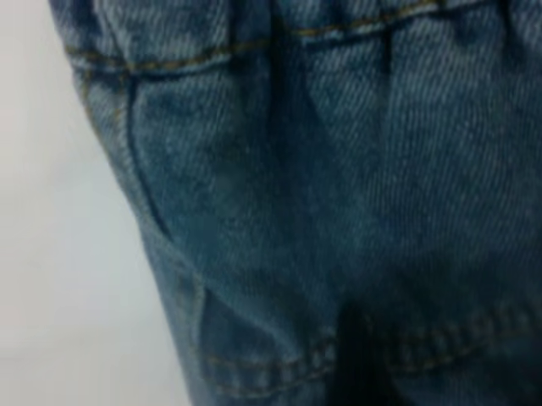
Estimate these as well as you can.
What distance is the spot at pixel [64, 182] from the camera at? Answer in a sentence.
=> The camera sees the spot at pixel [64, 182] at a depth of 6.6 inches.
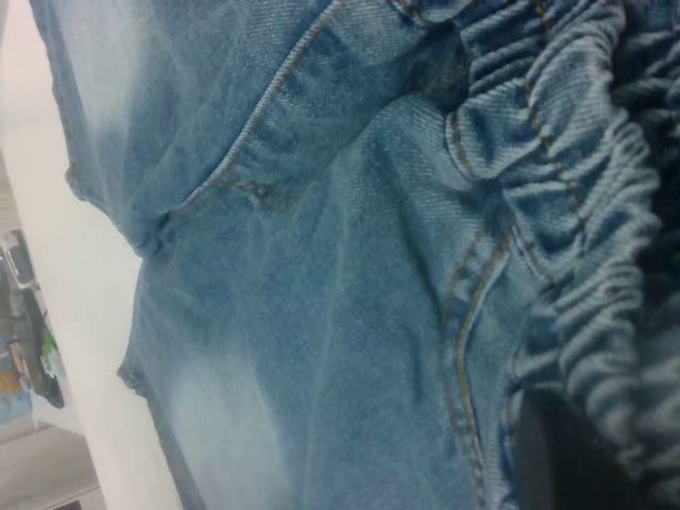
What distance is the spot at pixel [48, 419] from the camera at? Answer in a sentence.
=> The camera sees the spot at pixel [48, 419] at a depth of 93.8 inches.
